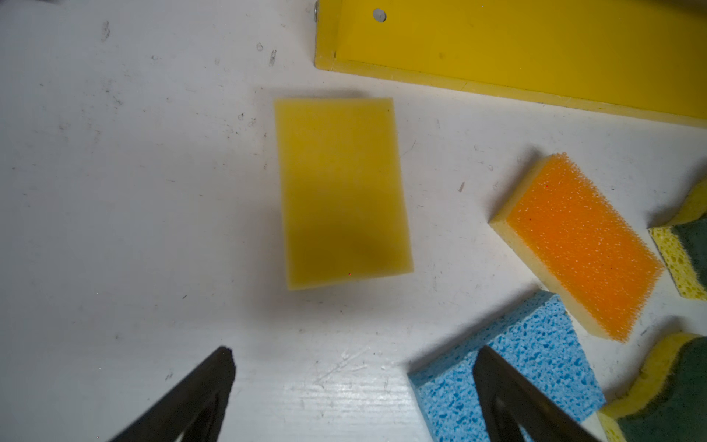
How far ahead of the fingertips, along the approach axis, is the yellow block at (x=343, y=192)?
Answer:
approx. 0.07 m
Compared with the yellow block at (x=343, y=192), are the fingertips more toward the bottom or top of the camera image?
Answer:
bottom
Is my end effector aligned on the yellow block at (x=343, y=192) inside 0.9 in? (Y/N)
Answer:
N
